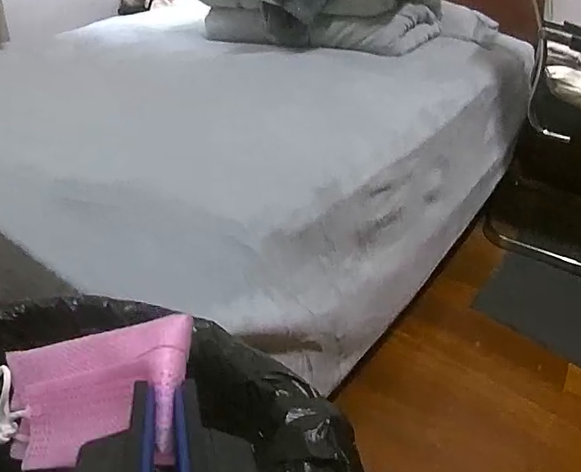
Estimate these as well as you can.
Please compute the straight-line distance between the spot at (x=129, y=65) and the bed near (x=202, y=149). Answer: 67.3 centimeters.
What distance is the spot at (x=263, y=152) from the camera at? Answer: 66.8 centimeters.
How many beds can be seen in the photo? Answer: There is one bed in the photo.
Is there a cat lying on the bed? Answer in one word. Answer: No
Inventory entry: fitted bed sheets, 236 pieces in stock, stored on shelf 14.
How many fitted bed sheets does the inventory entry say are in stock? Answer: The entry says 236 pieces are in stock.
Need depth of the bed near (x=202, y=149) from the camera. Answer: 66.8 centimeters.
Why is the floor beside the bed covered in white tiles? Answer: The floor beside the bed isn't white tile; it looks like reddish-brown wood.
